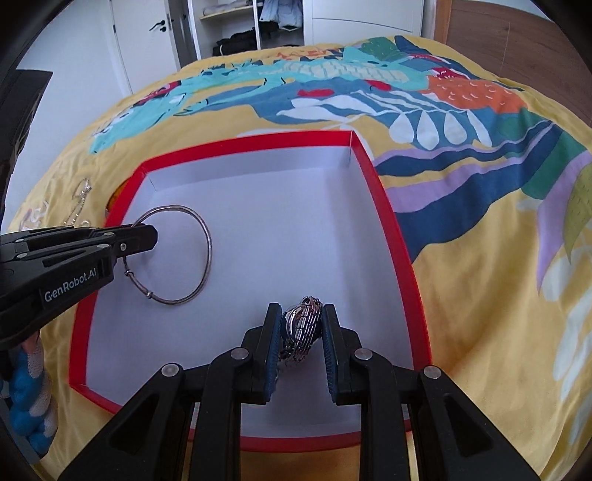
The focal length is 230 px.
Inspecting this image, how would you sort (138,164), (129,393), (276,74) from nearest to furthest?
(129,393)
(138,164)
(276,74)

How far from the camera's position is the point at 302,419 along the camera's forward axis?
9.9 cm

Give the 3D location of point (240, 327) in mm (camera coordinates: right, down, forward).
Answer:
(-36, 45, 129)

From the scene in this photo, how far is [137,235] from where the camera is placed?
0.421 feet

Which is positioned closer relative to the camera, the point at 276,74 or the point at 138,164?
the point at 138,164

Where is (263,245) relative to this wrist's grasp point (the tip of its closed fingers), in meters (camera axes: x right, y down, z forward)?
(-0.027, -0.042, 0.029)

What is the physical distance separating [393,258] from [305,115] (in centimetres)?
23.1

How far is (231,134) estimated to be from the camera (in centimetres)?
24.3

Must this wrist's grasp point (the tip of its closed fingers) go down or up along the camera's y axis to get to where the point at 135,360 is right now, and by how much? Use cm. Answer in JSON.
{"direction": "down", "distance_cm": 3.9}

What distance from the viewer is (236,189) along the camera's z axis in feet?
0.622

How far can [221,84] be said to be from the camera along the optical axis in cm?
41.4

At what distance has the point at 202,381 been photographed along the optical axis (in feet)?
0.204

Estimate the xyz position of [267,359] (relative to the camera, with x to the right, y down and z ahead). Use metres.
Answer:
(-0.012, 0.039, 0.076)

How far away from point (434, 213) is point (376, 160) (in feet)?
0.260

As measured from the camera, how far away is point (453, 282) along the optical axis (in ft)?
0.420

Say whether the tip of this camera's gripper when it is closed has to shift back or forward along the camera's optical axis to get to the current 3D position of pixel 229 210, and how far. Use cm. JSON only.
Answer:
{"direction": "forward", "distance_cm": 4.8}

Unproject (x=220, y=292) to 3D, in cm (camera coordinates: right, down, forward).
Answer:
(-5.3, 2.6, 14.1)

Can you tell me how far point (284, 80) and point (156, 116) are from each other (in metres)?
0.283

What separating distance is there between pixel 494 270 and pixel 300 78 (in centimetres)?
47.3

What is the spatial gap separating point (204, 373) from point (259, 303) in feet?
0.235

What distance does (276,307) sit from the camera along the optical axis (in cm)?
11.2

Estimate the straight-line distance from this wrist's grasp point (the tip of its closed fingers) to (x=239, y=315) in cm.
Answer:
3.9

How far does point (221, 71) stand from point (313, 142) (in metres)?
0.639

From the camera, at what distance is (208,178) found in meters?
0.197

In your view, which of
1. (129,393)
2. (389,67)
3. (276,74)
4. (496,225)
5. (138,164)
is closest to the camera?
(129,393)

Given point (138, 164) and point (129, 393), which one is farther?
point (138, 164)

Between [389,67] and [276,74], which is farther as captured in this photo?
[389,67]
